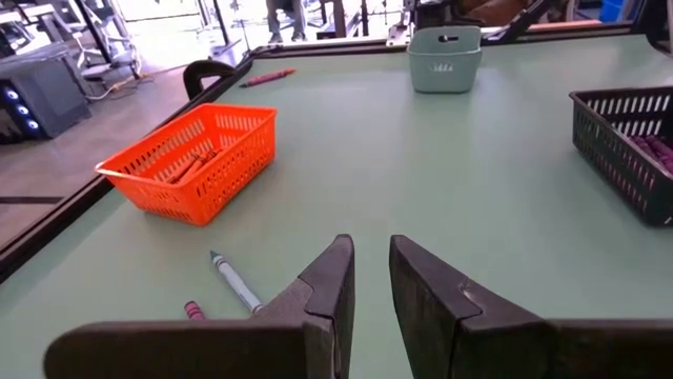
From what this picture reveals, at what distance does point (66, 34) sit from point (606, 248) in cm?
443.1

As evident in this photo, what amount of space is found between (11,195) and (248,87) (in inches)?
90.54

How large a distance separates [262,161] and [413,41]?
376mm

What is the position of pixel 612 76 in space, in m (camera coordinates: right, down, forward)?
(0.421, -0.179, 0.520)

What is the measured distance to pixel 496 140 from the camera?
0.408 m

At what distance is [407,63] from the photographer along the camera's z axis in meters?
0.680

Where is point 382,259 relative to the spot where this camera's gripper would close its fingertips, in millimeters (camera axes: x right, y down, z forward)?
(25, 36, 170)

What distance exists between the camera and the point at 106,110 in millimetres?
3141

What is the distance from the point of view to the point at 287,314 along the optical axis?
0.060 m

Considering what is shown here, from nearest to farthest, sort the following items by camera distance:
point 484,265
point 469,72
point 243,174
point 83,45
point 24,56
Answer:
point 484,265, point 243,174, point 469,72, point 24,56, point 83,45

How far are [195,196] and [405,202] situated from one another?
0.200m

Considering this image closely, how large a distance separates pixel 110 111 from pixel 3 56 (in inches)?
33.63

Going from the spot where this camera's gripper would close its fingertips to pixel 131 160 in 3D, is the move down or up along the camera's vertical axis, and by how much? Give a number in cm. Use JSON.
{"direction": "up", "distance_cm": 5.3}

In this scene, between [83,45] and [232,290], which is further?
[83,45]

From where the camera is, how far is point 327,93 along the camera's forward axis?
60.1 centimetres

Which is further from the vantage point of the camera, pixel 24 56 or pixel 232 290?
pixel 24 56

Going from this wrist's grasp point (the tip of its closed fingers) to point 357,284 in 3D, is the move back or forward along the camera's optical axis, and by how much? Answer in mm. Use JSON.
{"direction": "forward", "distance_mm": 152}

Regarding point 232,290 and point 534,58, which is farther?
point 534,58

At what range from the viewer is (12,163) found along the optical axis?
2421 mm

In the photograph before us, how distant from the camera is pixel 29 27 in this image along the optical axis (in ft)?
9.903

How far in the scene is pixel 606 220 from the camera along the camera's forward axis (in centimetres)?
28.4

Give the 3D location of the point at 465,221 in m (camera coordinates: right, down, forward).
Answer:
(0.112, 0.026, 0.304)

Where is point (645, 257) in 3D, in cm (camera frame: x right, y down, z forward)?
(22.7, 4.8, 25.1)

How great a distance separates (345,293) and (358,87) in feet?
1.876

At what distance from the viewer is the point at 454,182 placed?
352mm

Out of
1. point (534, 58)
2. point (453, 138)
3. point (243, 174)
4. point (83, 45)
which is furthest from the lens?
point (83, 45)

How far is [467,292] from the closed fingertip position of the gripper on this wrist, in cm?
4.4
